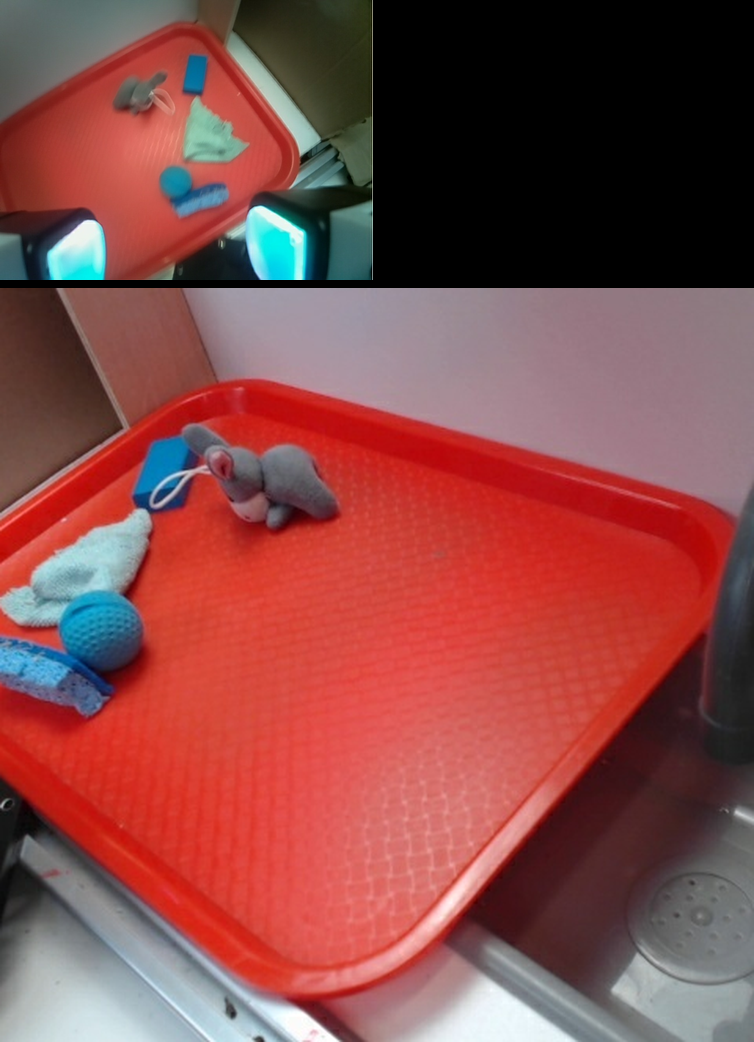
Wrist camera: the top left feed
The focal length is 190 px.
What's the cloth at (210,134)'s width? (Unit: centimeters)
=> 8.2 cm
